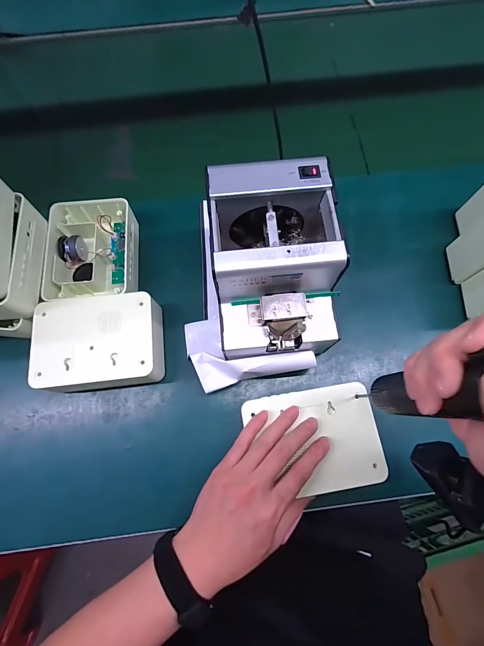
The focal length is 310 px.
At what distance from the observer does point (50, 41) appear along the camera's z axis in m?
0.580

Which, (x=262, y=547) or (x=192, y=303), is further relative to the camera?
(x=192, y=303)

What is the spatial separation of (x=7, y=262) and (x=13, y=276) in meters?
0.016

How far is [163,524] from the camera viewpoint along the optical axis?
1.141 feet

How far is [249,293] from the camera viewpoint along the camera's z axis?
334 mm

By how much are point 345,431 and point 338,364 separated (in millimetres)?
95

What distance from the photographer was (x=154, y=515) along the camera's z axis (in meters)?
0.352

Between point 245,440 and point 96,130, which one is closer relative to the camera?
point 245,440

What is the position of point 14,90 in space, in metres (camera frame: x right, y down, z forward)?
(-0.462, -0.472, 0.627)

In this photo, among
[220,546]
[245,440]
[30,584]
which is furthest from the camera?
[30,584]

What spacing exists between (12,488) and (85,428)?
9.9 centimetres

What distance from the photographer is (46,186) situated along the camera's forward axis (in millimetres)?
441

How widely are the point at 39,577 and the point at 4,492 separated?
0.737 m

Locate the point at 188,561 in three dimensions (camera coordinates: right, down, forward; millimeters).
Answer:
(-47, 210, 272)

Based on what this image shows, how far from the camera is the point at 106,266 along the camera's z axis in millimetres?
438

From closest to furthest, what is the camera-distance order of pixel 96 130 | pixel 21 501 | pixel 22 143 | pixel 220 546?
1. pixel 220 546
2. pixel 21 501
3. pixel 22 143
4. pixel 96 130

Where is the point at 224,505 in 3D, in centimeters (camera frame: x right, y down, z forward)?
(-1.6, 16.6, 28.3)

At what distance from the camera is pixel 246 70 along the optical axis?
598mm

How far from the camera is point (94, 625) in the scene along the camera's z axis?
0.265 metres

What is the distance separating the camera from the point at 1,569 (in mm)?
743

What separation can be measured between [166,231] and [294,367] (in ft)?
0.919

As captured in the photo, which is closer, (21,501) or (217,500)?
(217,500)

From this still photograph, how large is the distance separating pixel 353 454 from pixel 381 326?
0.170 metres
